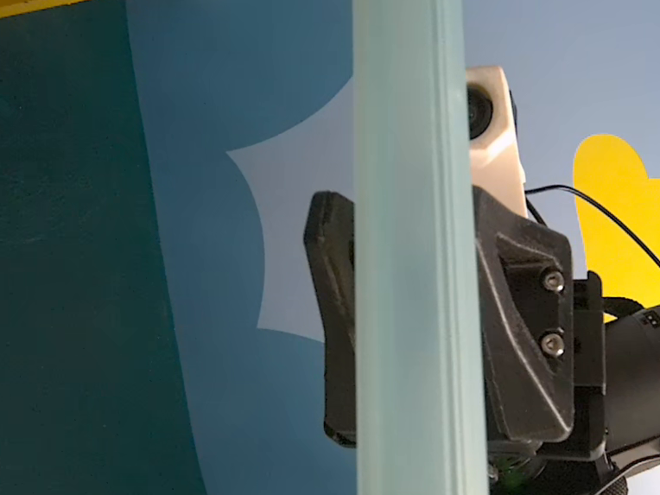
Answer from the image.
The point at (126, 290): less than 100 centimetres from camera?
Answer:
Yes.
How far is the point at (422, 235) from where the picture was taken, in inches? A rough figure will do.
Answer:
3 inches.
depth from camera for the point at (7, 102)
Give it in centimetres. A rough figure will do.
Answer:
52 centimetres.
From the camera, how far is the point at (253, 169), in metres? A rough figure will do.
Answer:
0.77 metres.
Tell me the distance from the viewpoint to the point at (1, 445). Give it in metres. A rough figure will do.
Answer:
0.44 metres.
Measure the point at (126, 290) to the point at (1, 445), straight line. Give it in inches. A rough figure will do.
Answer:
8 inches.
